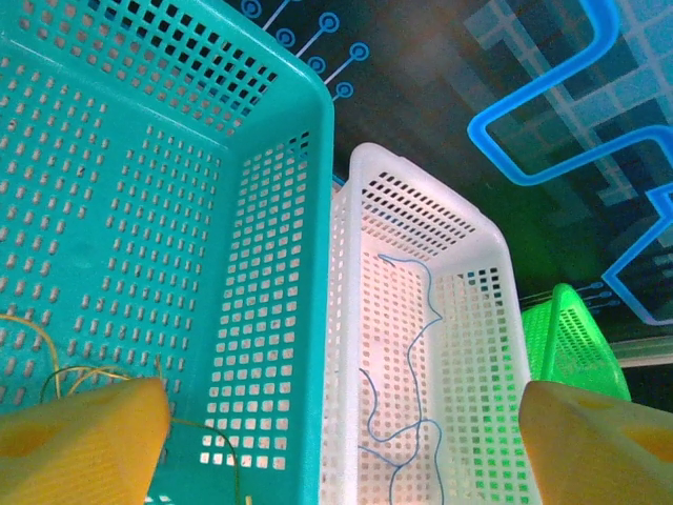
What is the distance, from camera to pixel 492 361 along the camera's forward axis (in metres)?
0.453

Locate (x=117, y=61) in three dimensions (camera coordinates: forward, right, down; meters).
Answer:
(0.308, -0.167, -0.145)

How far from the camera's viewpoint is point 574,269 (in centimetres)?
61.7

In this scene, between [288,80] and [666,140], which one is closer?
[288,80]

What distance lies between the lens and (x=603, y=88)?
36.8cm

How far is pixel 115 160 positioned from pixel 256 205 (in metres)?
0.111

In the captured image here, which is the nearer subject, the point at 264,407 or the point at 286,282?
the point at 264,407

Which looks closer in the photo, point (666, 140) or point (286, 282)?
point (286, 282)

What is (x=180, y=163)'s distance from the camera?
34.3 cm

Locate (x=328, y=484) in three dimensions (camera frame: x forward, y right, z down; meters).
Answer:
(0.253, -0.005, 0.145)

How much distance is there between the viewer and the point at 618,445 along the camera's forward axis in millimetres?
63

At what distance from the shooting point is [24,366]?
0.236 m

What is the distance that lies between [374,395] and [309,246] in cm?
20.2

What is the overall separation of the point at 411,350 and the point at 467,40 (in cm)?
32.1

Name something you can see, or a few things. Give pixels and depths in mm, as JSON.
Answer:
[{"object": "teal basket", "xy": [274, 264], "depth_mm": 299}]

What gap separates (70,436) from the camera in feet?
0.215

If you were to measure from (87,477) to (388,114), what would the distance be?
408mm

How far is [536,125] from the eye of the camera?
410 millimetres
